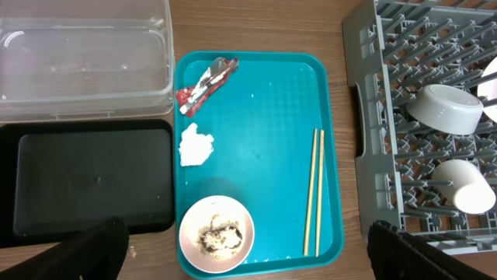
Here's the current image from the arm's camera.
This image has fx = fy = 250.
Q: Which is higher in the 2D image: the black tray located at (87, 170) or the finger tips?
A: the black tray located at (87, 170)
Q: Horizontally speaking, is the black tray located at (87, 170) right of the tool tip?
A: nope
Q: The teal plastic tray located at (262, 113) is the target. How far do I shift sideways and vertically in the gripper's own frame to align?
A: right by 2.7cm, down by 9.8cm
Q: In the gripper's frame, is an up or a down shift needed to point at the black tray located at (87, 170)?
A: down
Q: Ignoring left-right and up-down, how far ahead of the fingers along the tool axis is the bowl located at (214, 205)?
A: 26.7cm
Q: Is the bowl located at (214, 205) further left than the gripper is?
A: yep
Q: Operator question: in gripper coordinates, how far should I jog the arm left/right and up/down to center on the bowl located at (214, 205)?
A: left by 5.9cm, down by 21.7cm
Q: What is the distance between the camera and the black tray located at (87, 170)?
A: 43.1cm
